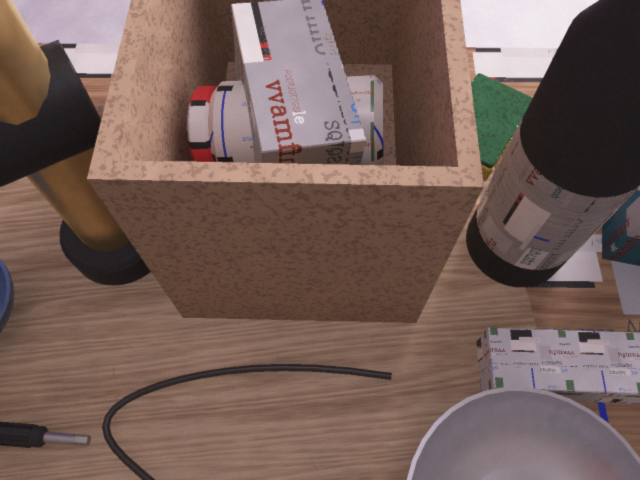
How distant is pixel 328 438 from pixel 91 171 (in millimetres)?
272

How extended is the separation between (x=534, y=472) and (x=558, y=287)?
0.523 ft

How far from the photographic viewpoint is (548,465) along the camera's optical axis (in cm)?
42.3

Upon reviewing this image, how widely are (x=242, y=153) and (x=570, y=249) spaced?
0.843ft

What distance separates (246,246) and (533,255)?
0.229 metres

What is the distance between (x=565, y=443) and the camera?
420 millimetres

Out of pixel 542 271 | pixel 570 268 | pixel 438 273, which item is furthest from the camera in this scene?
pixel 570 268

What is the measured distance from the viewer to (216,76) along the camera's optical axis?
543 mm

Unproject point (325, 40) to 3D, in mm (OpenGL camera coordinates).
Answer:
(4, 136, -382)

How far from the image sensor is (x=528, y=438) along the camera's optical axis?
427 millimetres

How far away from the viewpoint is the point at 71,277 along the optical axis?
0.496 meters

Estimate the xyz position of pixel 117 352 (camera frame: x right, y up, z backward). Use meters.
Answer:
(-0.169, -0.094, -0.466)

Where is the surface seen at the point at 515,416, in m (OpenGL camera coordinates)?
(0.149, -0.134, -0.425)

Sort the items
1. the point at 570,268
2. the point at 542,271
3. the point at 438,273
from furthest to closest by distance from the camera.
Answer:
the point at 570,268
the point at 542,271
the point at 438,273

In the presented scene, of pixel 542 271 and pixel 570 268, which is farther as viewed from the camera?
pixel 570 268

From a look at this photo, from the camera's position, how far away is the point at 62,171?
0.366 meters

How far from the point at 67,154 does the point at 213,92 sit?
110mm

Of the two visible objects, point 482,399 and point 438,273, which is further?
point 482,399

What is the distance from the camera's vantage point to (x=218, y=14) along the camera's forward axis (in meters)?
0.547

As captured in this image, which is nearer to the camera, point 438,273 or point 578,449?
point 438,273

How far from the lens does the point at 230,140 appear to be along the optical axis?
38.7 centimetres

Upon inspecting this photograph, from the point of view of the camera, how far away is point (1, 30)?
276mm

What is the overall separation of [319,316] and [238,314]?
68mm
